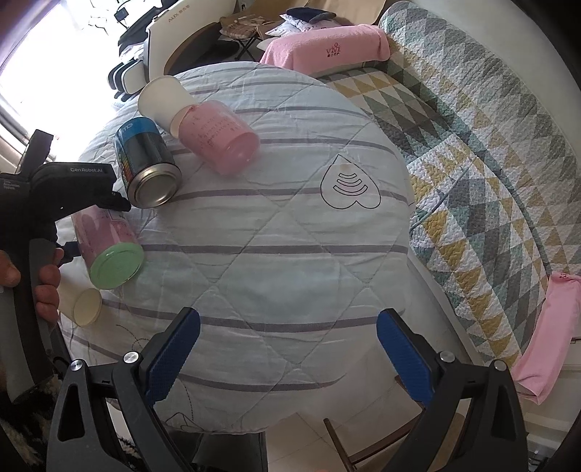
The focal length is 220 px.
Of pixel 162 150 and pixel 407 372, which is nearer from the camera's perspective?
pixel 407 372

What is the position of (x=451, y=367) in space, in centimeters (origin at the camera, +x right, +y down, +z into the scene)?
(6.0, 4.3, 5.6)

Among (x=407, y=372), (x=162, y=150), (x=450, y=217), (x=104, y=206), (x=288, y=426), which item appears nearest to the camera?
(x=407, y=372)

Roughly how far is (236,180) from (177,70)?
168.9 cm

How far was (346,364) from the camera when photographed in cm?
18.5

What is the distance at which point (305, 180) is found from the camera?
222mm

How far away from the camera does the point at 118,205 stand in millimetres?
179

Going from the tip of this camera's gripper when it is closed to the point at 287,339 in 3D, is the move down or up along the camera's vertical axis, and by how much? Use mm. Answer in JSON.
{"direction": "down", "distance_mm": 43}

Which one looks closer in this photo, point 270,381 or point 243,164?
point 270,381

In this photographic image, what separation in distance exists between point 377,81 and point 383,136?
81.2cm

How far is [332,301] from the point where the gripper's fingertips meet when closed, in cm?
7.4

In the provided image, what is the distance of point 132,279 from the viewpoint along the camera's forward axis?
0.204 metres

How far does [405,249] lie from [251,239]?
0.157 meters

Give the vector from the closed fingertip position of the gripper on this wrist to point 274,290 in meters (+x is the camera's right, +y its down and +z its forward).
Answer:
(-0.011, 0.000, 0.067)

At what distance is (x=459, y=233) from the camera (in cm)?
53.5

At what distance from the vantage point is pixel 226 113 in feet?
0.616

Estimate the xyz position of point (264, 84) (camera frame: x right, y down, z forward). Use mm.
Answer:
(-33, -245, 268)

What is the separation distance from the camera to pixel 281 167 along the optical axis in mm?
227

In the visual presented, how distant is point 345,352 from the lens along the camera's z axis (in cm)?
18.5

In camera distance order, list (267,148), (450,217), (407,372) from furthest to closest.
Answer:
(450,217)
(267,148)
(407,372)

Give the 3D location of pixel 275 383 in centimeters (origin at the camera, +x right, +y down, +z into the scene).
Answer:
(-1.0, 12.1, 17.7)

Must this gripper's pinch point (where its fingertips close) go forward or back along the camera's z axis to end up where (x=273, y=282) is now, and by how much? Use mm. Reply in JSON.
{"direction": "forward", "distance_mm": 69}

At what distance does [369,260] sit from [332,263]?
0.119ft

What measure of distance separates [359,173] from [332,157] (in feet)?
0.114

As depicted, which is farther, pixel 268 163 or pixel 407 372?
pixel 268 163

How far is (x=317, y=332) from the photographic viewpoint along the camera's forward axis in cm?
18.6

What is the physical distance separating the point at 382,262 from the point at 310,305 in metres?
0.080
